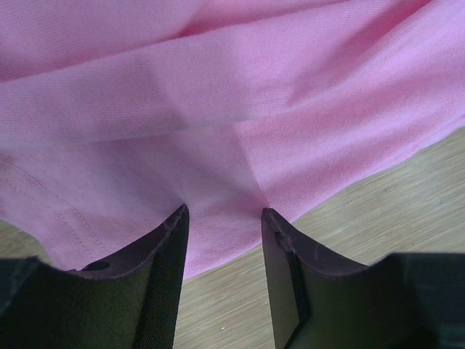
Is the pointing axis of your fingers within 1 inch of the pink cloth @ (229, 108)? Answer yes or no.
no
